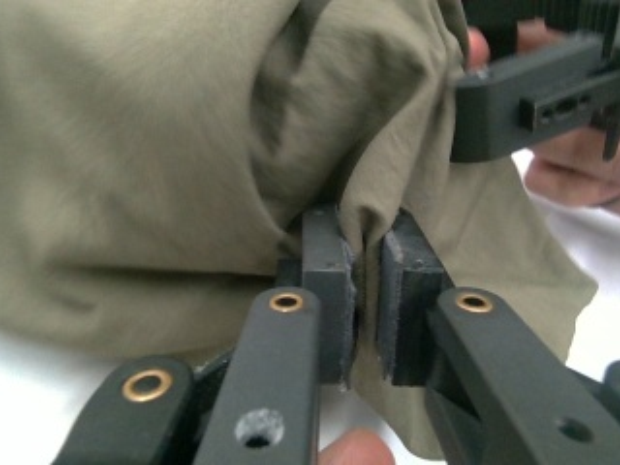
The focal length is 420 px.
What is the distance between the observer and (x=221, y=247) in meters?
0.10

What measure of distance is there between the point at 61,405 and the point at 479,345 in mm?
118

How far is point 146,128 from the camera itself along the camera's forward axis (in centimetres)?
9.1

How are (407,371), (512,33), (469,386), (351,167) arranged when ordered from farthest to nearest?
(512,33), (351,167), (407,371), (469,386)

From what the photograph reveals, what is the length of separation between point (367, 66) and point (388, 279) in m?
0.05

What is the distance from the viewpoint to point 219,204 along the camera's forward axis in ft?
0.31

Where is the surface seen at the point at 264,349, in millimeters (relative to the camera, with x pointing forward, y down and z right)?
(62, 17, -7)

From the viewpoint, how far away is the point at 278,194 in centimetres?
10.5

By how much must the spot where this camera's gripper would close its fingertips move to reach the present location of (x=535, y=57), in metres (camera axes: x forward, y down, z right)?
(0.010, -0.053, 0.056)

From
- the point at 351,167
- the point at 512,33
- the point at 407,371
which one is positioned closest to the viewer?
the point at 407,371

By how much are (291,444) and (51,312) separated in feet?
0.31

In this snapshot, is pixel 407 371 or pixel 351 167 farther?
pixel 351 167

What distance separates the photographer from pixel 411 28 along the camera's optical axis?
0.304 feet

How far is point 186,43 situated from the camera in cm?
8.7

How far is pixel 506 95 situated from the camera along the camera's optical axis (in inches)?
4.77

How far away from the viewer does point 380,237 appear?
9.3 cm

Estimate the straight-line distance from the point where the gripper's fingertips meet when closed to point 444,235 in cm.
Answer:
4.8

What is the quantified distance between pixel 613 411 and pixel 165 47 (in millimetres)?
101

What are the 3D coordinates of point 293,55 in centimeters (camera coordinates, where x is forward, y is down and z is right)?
(9.3, -3.9, -0.4)

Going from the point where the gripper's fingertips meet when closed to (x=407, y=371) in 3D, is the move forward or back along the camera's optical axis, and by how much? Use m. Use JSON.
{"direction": "back", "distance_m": 0.027}

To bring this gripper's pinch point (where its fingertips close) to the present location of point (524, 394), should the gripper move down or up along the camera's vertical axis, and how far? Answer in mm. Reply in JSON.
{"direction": "down", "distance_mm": 19}

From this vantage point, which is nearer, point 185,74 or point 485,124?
point 185,74

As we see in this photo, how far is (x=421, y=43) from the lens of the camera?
0.300 ft

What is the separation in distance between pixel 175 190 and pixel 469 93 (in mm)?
86

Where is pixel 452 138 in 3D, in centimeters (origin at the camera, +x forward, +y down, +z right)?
(11.3, -2.5, 3.8)

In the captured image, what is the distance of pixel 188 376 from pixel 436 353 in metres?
0.04

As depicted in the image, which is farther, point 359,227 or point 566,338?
point 566,338
